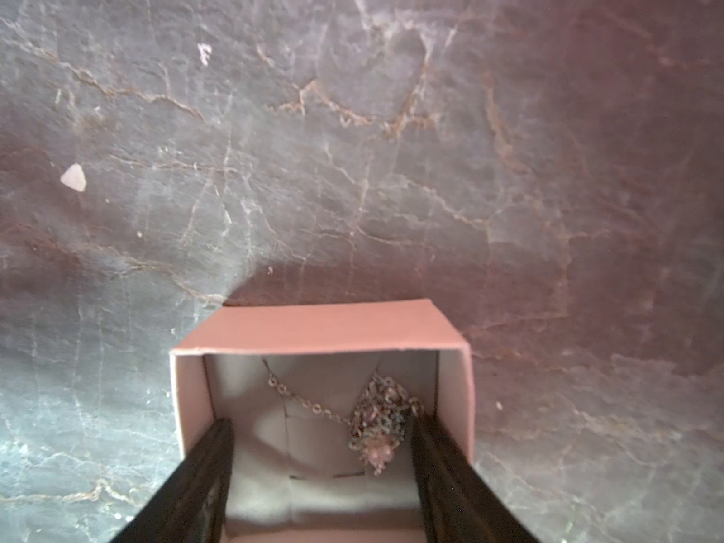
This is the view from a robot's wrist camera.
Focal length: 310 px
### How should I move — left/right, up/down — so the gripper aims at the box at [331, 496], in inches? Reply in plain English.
Move 0.1in to the right and 0.9in down.

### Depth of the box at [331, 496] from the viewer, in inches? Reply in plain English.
It's roughly 4.0in from the lens.

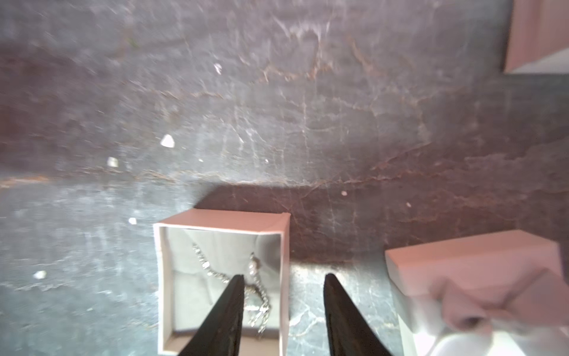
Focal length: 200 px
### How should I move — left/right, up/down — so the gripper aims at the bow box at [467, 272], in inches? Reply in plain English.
Move 3.7in to the right and 0.0in up.

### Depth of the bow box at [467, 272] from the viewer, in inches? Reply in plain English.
It's roughly 4.0in from the lens.

